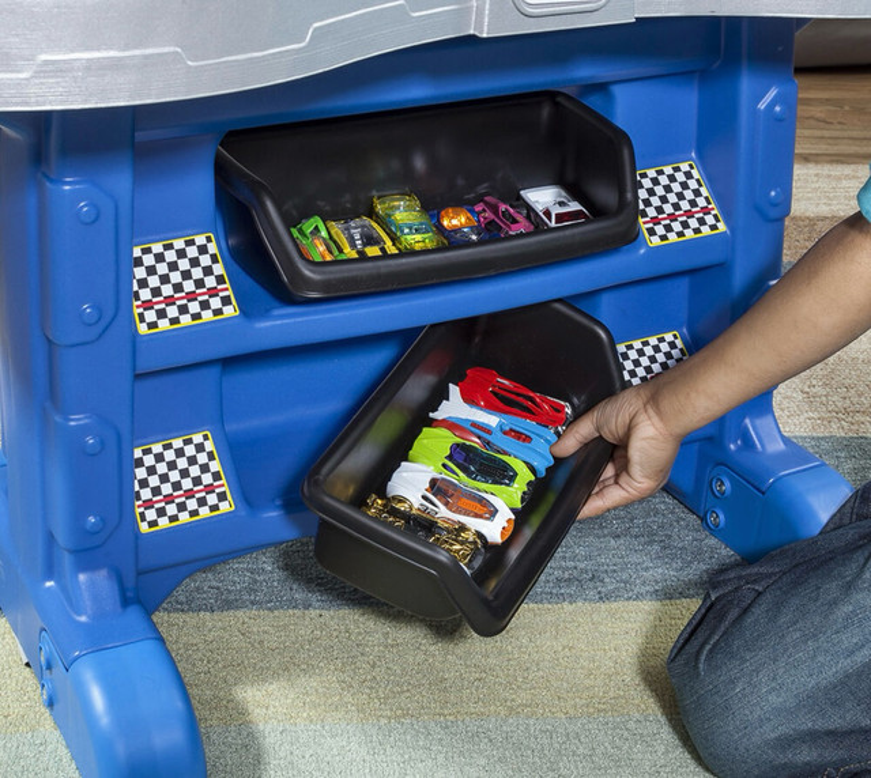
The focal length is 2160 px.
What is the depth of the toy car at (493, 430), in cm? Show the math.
Edges: (441, 401), (554, 462)
Physical size: about 7.4 cm
Size in pixels = sqrt((554 - 441)^2 + (462 - 401)^2) = 128 px
Distance = focal length * physical size / size in pixels = 2160 * 7.4 / 128 = 124.9 cm
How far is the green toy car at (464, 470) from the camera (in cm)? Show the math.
Edges: (415, 439), (530, 492)
Physical size: about 7.2 cm
Size in pixels = sqrt((530 - 415)^2 + (492 - 439)^2) = 127 px
Distance = focal length * physical size / size in pixels = 2160 * 7.2 / 127 = 122.5 cm
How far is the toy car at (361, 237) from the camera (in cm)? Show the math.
Edges: (326, 223), (397, 252)
Physical size: about 4.2 cm
Size in pixels = sqrt((397 - 326)^2 + (252 - 223)^2) = 77 px
Distance = focal length * physical size / size in pixels = 2160 * 4.2 / 77 = 117.8 cm
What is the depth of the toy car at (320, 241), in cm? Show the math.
Edges: (303, 220), (328, 261)
Physical size: about 2.6 cm
Size in pixels = sqrt((328 - 303)^2 + (261 - 220)^2) = 48 px
Distance = focal length * physical size / size in pixels = 2160 * 2.6 / 48 = 117.0 cm
